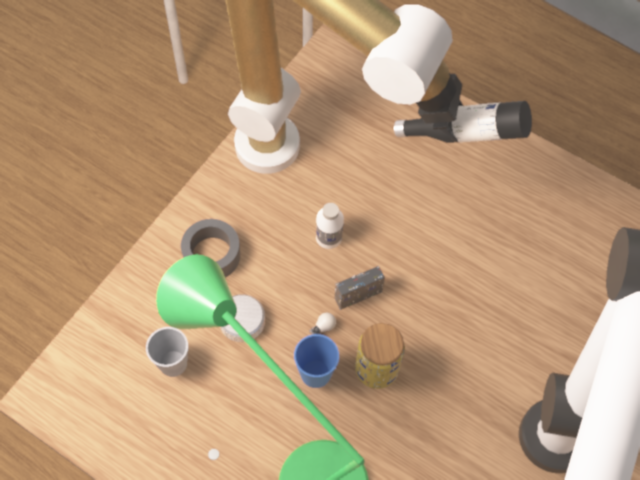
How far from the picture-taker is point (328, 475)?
5.281ft

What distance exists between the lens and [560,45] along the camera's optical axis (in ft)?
9.647

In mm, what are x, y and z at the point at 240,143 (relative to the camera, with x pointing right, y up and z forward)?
(-161, 195, 1894)

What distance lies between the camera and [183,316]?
1.312 m

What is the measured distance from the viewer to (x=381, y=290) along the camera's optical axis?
69.94 inches

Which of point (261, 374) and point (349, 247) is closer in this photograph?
point (261, 374)

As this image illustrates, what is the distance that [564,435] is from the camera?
1493 millimetres

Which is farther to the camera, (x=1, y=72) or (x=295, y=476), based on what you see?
(x=1, y=72)

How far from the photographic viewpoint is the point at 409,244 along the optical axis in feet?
6.023

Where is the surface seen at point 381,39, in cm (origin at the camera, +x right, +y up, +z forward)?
(9.0, 29.4, 137.5)

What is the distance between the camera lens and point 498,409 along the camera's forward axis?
1.687 metres

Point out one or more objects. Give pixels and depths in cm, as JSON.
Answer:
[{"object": "box", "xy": [359, 287], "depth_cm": 171.4}, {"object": "bottle", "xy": [476, 123], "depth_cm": 152.1}]

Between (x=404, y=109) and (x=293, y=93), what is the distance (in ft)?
1.003

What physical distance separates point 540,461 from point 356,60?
0.931 m

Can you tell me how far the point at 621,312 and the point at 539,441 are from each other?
0.507 metres

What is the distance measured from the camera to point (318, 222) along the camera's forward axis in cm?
176.4

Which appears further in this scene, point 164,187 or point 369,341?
point 164,187

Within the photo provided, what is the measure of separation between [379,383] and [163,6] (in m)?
1.757
